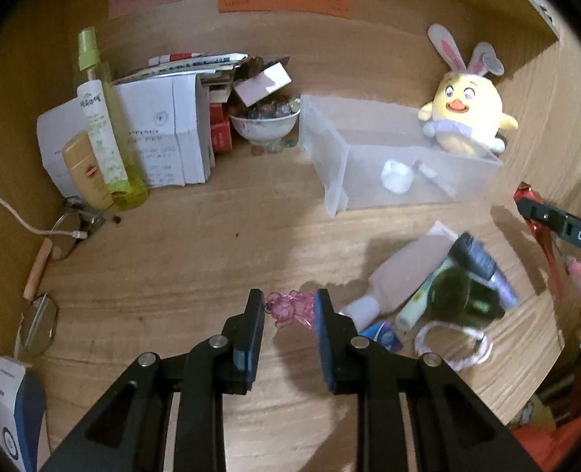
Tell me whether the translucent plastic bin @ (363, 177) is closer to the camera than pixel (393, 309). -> No.
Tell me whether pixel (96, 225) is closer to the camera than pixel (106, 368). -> No.
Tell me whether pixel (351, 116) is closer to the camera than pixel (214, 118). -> No.
